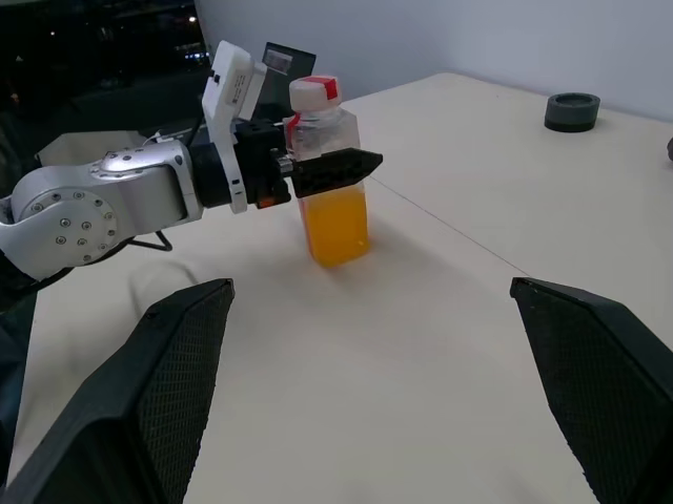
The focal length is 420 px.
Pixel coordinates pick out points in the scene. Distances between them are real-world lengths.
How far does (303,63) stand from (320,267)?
2.494 ft

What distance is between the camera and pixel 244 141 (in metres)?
0.304

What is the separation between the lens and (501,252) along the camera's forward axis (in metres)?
0.370

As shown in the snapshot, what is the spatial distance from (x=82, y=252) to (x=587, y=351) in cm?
29.8

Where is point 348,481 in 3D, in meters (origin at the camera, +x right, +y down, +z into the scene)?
(0.009, 0.125, 0.228)

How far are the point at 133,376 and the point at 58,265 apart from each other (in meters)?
0.264

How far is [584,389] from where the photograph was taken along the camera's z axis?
74 millimetres

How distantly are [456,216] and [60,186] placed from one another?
1.130 feet

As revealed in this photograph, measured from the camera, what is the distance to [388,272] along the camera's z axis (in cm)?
36.9

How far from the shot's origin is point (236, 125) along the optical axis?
1.011ft

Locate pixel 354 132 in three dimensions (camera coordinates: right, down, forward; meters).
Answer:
(0.019, -0.101, 0.341)

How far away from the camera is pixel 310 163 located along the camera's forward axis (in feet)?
1.057

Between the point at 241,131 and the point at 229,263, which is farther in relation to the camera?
the point at 229,263

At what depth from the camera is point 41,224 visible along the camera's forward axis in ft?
0.852

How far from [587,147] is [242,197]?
445 mm

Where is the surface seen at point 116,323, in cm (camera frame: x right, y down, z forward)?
(-18.8, 6.0, 35.9)

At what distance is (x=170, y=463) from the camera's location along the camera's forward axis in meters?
0.066

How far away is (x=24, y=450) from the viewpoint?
0.271 m

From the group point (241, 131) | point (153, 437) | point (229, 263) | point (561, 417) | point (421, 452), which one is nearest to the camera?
point (153, 437)

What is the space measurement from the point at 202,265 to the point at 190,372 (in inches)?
14.01

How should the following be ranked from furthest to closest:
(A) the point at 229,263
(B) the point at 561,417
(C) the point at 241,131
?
1. (A) the point at 229,263
2. (C) the point at 241,131
3. (B) the point at 561,417

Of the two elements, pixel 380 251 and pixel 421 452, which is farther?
pixel 380 251

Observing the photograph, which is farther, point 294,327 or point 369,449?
point 294,327
